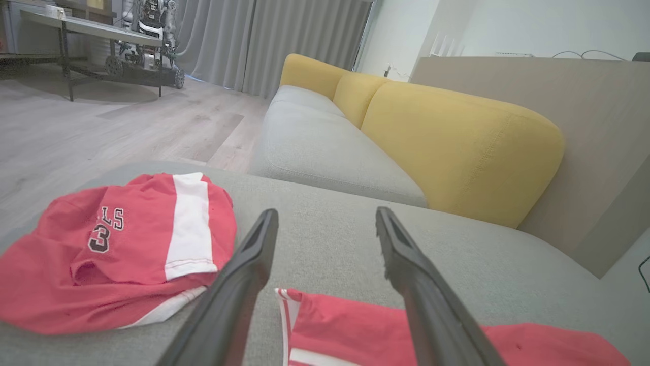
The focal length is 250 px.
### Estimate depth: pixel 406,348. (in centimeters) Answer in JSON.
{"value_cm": 22.4}

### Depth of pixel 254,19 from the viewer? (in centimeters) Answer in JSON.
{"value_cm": 312.9}

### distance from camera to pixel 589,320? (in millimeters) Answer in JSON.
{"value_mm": 371}

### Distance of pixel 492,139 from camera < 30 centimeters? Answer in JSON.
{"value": false}

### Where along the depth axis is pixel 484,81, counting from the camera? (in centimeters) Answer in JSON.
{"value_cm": 115.2}

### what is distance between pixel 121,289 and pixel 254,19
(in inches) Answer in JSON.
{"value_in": 150.6}

